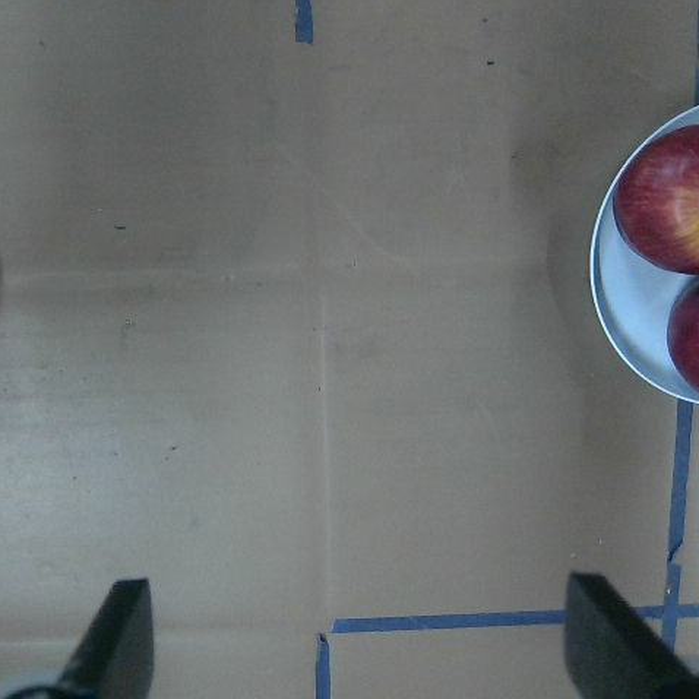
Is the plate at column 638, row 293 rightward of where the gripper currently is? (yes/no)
Yes.
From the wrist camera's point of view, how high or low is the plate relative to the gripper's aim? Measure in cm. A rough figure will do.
7 cm up.
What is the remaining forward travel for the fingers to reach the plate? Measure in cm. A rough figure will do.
Around 27 cm.
